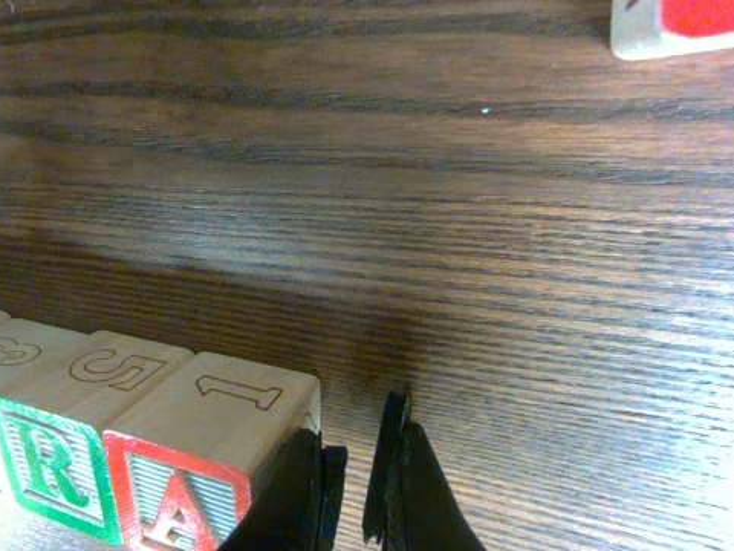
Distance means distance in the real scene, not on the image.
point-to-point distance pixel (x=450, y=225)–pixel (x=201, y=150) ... 5 centimeters
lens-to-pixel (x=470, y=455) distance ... 10 centimeters
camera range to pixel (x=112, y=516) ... 9 centimeters
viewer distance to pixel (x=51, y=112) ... 10 centimeters
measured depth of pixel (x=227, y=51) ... 9 centimeters
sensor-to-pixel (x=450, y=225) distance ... 9 centimeters
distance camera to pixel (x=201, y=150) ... 9 centimeters
